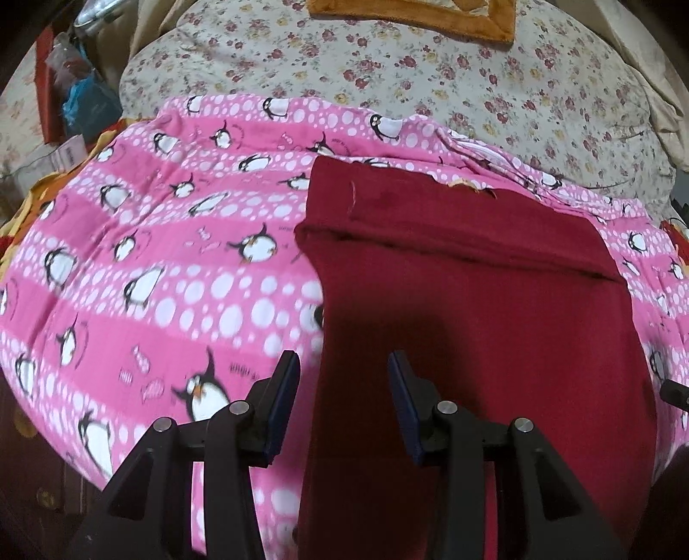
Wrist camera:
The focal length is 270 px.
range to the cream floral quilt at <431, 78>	33.7 centimetres
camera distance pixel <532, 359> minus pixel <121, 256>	-7.4 centimetres
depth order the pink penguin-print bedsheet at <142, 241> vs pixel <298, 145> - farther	Pixel <298, 145>
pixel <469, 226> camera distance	21.7 centimetres
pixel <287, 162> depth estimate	37.5 centimetres
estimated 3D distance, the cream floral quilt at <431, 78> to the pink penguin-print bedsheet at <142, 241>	50.9 centimetres
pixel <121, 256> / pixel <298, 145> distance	31.5 centimetres
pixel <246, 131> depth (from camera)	37.9 centimetres
